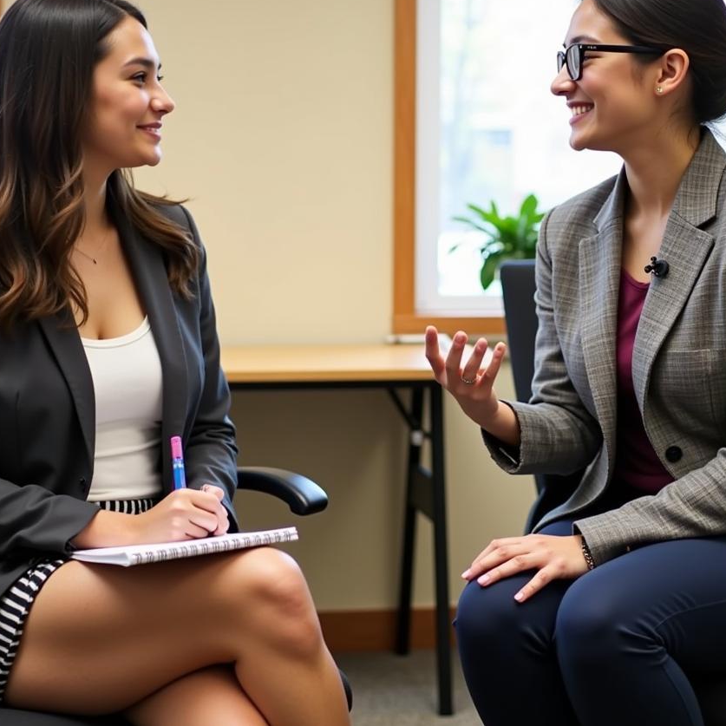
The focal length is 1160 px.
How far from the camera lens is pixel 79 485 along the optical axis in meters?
1.58

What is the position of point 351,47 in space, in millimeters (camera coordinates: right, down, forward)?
(-29, -819, 3013)

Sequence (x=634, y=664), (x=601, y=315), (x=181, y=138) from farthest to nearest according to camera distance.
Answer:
(x=181, y=138) → (x=601, y=315) → (x=634, y=664)

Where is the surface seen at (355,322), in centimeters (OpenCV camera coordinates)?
(-2, -11, 310)

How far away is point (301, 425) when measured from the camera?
123 inches

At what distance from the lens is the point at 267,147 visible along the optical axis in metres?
3.03

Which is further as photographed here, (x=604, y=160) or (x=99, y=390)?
(x=604, y=160)

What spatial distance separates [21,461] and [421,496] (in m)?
1.48

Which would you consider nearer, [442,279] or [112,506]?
[112,506]

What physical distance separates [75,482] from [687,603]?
32.0 inches

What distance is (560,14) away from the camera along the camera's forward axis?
3.14 meters

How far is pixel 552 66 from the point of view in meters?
3.16

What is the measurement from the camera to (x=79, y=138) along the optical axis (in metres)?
1.67

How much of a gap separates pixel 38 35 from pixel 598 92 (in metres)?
0.80

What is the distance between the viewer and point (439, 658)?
2.72 meters

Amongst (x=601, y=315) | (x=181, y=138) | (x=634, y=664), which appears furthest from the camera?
(x=181, y=138)

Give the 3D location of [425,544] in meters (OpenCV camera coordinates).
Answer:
(0.17, 0.49, 3.18)

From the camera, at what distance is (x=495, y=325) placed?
314 cm

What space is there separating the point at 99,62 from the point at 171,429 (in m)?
0.54

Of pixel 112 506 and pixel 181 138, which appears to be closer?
pixel 112 506

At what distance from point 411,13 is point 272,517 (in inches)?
53.7

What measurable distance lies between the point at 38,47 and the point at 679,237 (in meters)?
0.94

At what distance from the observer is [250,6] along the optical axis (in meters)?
2.97
